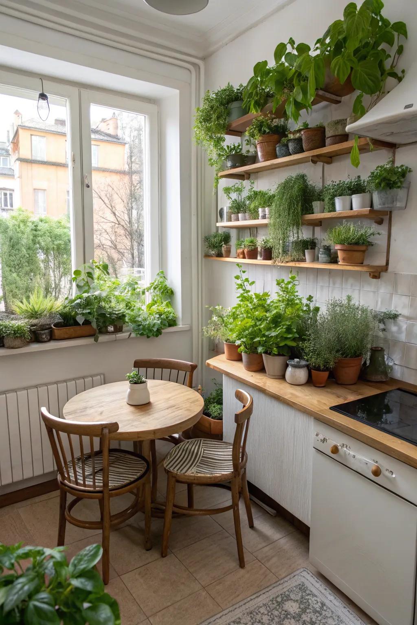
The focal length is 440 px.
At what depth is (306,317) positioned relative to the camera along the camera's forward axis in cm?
254

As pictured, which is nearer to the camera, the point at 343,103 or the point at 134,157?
the point at 343,103

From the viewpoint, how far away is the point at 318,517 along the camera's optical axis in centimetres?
205

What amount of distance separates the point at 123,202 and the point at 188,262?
68cm

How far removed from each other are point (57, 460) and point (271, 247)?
173 cm

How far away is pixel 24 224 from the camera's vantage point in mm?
2945

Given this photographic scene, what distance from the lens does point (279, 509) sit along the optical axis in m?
2.60

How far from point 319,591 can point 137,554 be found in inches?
36.5

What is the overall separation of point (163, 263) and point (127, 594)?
2338 mm

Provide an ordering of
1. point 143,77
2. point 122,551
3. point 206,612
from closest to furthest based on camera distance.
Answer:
point 206,612, point 122,551, point 143,77

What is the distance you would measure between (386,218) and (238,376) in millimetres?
1176

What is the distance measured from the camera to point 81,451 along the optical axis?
6.73 ft

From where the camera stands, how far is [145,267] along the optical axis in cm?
358

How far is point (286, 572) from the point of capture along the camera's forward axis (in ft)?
7.06

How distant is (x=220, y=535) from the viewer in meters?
2.45

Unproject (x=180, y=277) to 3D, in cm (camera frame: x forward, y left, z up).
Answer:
(345, 22, 28)

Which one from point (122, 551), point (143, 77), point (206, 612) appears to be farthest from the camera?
point (143, 77)

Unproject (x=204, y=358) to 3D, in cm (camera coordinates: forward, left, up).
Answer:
(364, 4, -38)

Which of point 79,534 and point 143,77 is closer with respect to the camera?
point 79,534

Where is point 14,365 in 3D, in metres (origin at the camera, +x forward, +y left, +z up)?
(2.71, 1.21, -0.33)

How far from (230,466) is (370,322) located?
1.04 metres

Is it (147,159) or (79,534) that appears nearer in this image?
(79,534)

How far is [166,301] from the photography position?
11.5 ft
